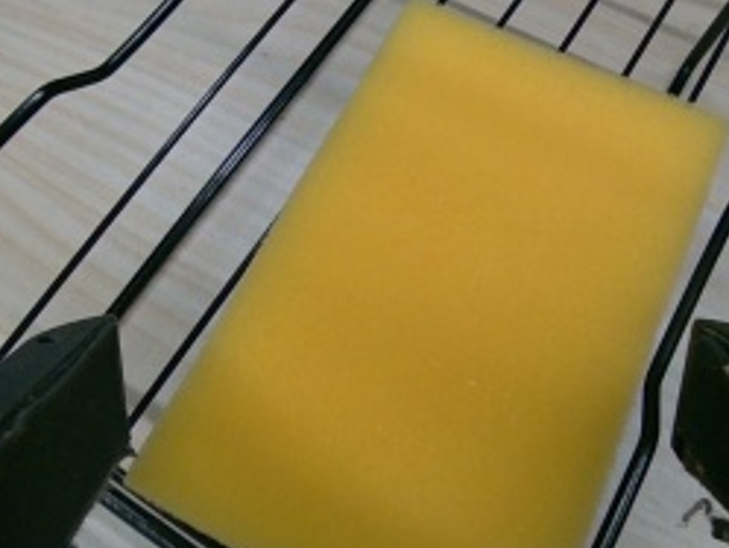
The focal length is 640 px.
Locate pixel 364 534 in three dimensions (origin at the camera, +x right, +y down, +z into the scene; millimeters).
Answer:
(0, 40, 97)

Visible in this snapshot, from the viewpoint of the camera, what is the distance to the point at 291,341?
108 millimetres

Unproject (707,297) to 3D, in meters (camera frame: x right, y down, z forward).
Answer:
(0.098, 0.007, 0.185)

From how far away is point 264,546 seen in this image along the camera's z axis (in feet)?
0.316

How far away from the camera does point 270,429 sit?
0.335 ft

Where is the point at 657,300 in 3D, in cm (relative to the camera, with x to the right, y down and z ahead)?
(5.1, 0.5, 11.3)

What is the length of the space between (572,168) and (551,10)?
128 millimetres

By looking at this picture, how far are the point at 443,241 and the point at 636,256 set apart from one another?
3.4 centimetres

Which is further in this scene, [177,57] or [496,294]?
[177,57]

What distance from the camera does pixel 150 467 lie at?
0.098m

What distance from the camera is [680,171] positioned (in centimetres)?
12.1

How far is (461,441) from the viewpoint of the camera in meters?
0.102

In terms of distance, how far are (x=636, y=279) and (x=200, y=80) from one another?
158mm

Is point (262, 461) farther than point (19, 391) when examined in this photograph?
Yes

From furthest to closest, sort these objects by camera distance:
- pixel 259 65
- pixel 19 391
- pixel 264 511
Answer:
pixel 259 65, pixel 264 511, pixel 19 391

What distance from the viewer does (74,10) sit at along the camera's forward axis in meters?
0.225

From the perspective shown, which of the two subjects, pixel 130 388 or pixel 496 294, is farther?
pixel 130 388

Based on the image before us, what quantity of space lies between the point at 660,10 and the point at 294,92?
0.417 ft

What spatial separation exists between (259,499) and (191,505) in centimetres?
1.1

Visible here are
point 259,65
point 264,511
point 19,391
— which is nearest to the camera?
point 19,391

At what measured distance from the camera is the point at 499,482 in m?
0.100

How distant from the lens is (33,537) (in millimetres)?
66

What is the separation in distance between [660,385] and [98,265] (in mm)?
164
